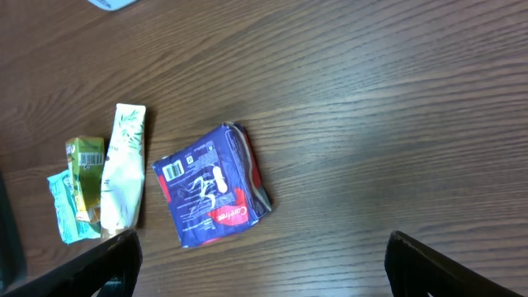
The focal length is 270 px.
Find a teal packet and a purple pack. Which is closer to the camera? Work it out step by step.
Teal packet: at (76, 230), depth ≈ 44.1 cm
Purple pack: at (208, 174), depth ≈ 31.4 cm
Comparison: 31.4 < 44.1
Closer: purple pack
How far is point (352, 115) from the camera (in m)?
0.316
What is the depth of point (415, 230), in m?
0.303
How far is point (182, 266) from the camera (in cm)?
41.6
